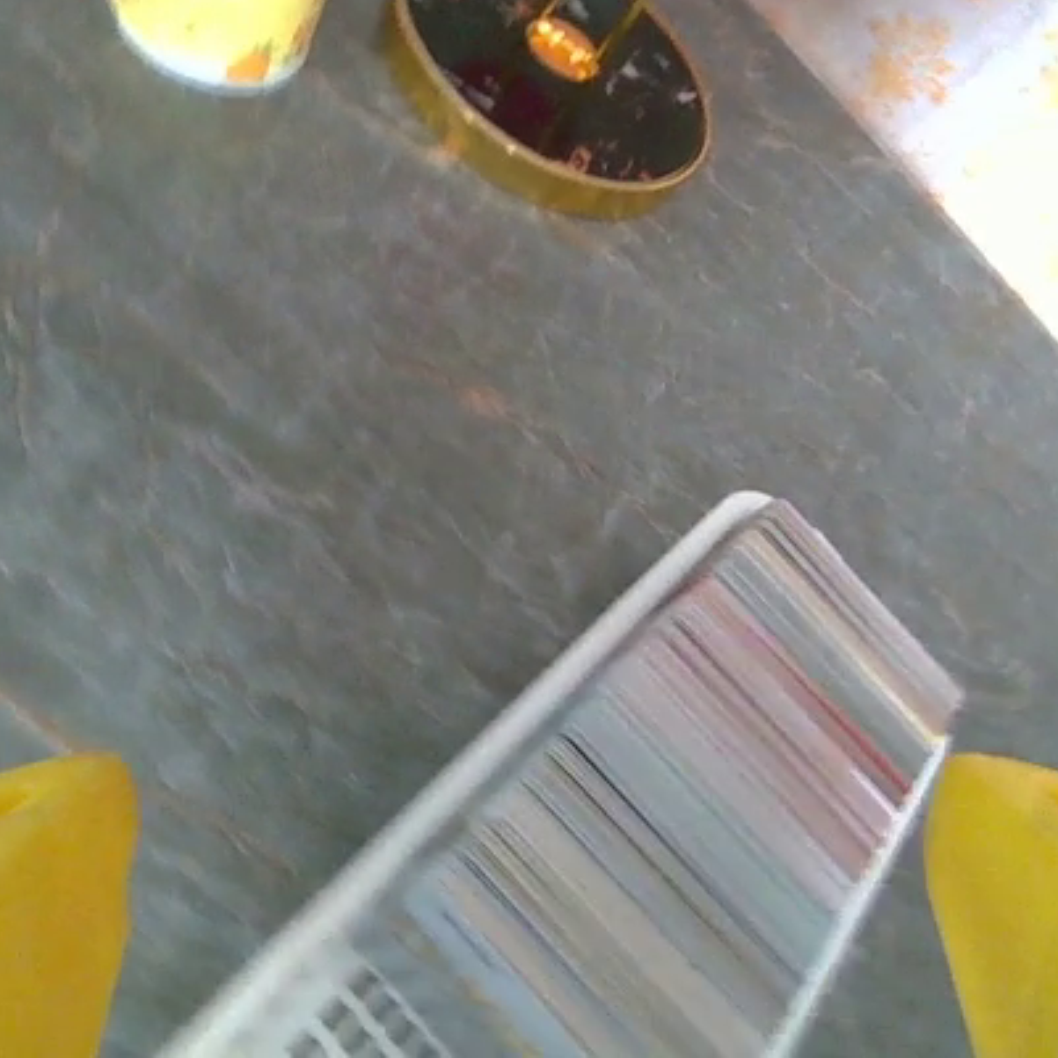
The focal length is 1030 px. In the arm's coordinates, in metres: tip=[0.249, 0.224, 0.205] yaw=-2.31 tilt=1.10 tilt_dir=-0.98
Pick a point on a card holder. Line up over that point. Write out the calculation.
Card holder: at (576, 689)
Going straight down, the gripper lands at: (175, 982)
Gap right in the image ≈ 0.083 m
Gap up in the image ≈ 0.069 m
Image right, in the arm's axes = (cos(yaw), sin(yaw)) = (cos(-2.31), sin(-2.31)) = (-0.674, -0.739)
Image up, in the arm's axes = (-sin(yaw), cos(yaw)) = (0.739, -0.674)
Move = gap right * image right + gap up * image up = 0.083 * (-0.674, -0.739) + 0.069 * (0.739, -0.674) = (-0.005, -0.108) m
New position = tip + move = (0.249, 0.224) + (-0.005, -0.108) = (0.244, 0.116) m
Length of the move = sqrt((-0.005)^2 + (-0.108)^2) = 0.108 m
Lined up to begin with (within 0.02 m)? 0.108 >= 0.02, so no
